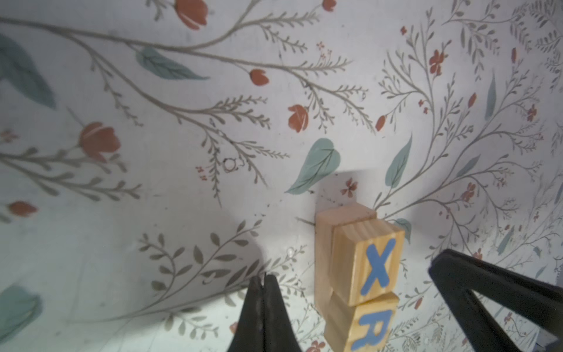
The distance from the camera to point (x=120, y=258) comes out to 7.7 centimetres.
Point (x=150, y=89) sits 7.0 centimetres from the camera.
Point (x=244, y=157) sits 8.7 centimetres from the camera.
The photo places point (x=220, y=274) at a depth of 9.4 centimetres.
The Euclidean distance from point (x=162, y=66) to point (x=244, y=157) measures 4.3 centimetres.
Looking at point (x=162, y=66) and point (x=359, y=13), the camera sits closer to point (x=162, y=66).
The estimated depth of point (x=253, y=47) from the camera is 7.9 centimetres.
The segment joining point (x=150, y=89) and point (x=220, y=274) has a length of 7.9 centimetres.
